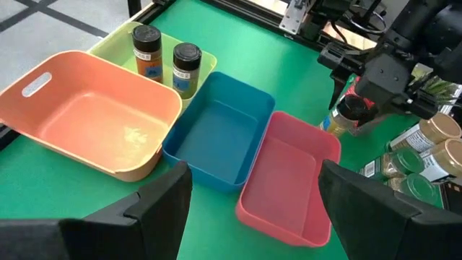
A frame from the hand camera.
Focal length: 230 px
the dark-lidded round jar near (345, 115) distance (gripper tips) (cm) = 35.3
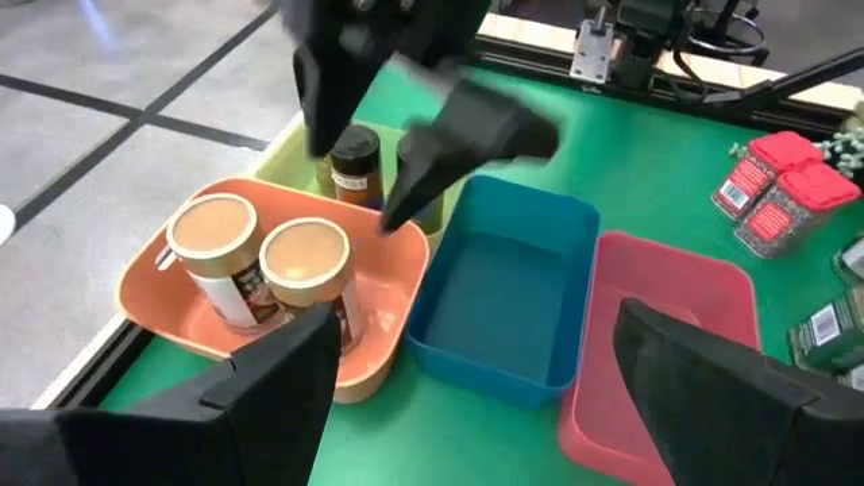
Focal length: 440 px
the dark-lidded jar near (354, 161) distance (gripper tips) (cm) = 28.5
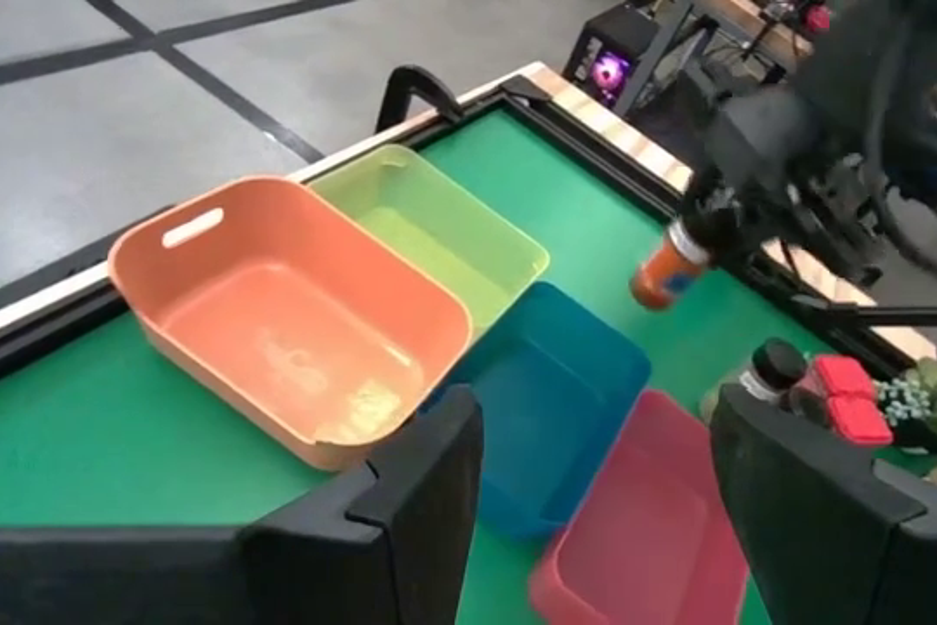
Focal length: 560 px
the jar near (667, 269) distance (gripper tips) (cm) = 35.6
